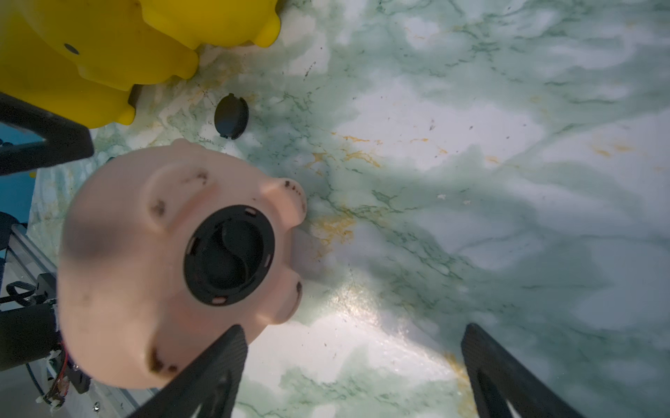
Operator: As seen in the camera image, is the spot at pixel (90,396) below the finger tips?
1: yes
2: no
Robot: 1
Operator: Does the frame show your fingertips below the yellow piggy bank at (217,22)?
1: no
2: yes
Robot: 2
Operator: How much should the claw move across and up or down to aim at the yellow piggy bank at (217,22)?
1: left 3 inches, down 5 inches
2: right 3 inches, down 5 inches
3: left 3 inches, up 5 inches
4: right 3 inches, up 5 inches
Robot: 3
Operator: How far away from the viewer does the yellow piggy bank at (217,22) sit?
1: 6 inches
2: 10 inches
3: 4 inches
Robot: 1
